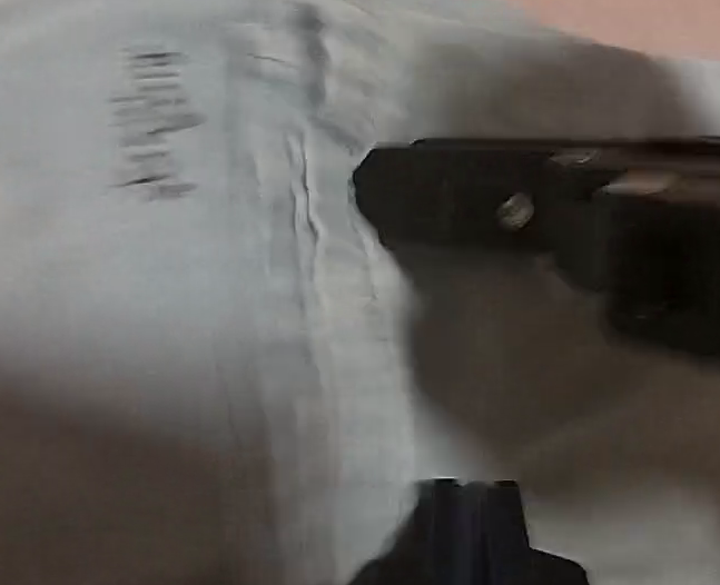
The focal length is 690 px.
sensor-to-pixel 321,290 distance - 12 centimeters
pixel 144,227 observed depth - 11 centimeters
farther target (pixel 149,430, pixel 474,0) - Pixel 474,0
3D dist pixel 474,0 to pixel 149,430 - 14 centimeters
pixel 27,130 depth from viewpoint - 11 centimeters
